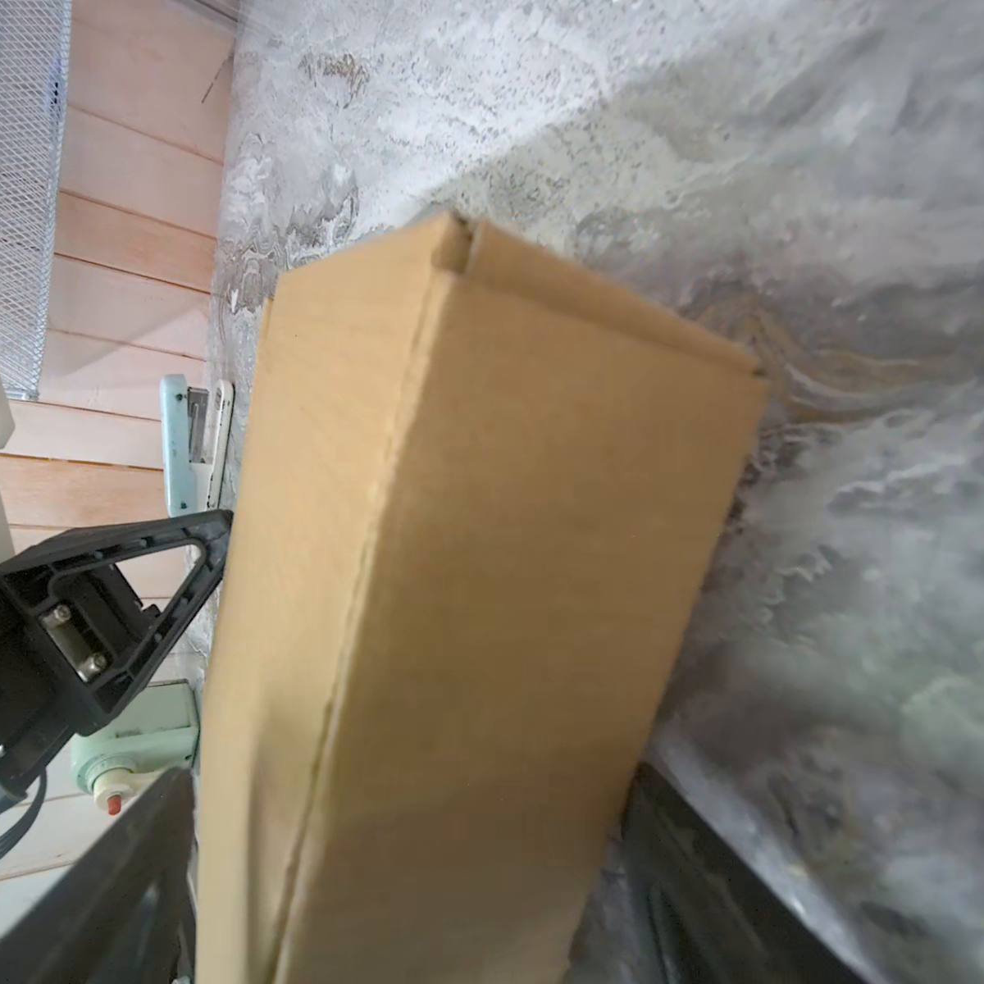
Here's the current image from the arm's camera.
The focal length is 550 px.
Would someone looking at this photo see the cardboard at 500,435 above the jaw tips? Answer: yes
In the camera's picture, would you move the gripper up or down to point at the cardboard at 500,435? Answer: up
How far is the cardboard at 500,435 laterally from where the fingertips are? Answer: right 1.0 centimetres
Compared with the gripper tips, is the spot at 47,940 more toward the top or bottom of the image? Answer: bottom
